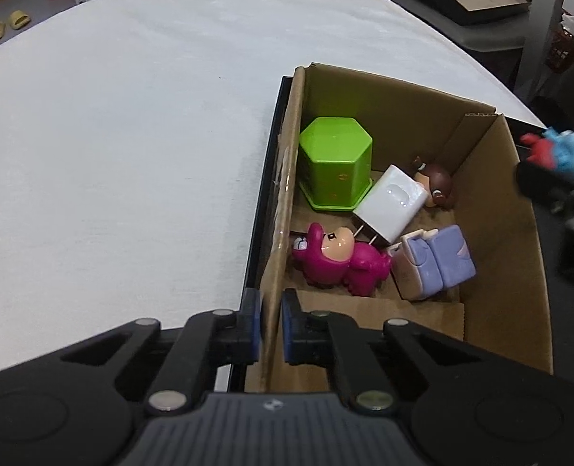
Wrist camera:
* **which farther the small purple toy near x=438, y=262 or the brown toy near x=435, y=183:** the brown toy
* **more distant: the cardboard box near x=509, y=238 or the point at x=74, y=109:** the point at x=74, y=109
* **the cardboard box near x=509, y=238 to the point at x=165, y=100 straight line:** 0.34 m
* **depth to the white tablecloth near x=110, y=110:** 0.33 m
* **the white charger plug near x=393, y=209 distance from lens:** 0.25 m
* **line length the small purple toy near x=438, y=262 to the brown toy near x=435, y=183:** 0.08 m
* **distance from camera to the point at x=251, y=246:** 0.25 m
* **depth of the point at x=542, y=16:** 0.36 m
